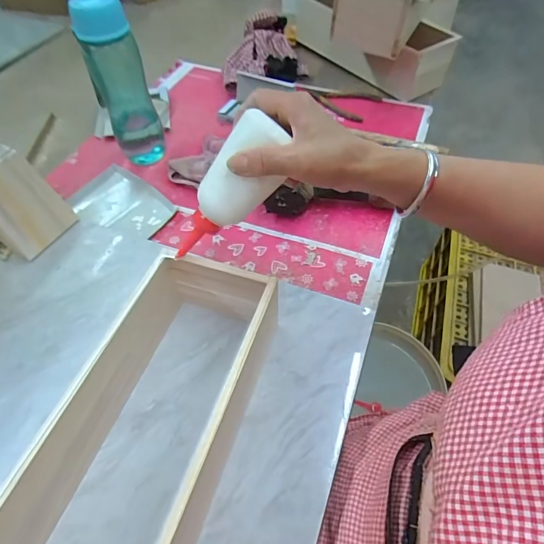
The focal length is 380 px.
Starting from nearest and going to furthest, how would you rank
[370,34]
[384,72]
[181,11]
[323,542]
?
1. [323,542]
2. [370,34]
3. [384,72]
4. [181,11]

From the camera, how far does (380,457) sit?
0.360 meters

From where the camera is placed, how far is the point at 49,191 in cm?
50.6

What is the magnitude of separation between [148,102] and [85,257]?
0.918 feet

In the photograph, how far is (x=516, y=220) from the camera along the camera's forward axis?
1.067 feet

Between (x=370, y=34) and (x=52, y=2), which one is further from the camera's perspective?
(x=52, y=2)

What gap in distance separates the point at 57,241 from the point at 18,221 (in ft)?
0.174

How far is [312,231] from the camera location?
0.538 metres

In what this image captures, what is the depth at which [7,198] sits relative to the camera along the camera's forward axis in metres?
0.466

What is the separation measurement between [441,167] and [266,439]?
0.296 m

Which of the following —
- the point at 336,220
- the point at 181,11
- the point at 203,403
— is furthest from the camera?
the point at 181,11

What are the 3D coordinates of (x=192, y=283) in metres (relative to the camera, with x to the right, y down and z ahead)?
(-0.086, 0.012, 0.408)

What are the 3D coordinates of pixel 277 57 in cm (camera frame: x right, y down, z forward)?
(1.1, -45.5, 79.9)

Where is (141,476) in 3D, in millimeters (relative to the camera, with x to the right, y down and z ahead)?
(-118, 185, 340)

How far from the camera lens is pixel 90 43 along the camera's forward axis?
0.505 metres

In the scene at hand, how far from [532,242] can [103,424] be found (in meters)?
0.429

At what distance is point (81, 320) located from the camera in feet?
1.442

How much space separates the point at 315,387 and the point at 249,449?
0.088 metres

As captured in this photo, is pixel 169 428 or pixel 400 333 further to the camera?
pixel 400 333

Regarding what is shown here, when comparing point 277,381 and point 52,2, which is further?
point 52,2

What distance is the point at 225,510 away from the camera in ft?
1.066

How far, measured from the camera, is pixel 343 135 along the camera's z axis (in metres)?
0.318

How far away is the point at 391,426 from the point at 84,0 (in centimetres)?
61.4
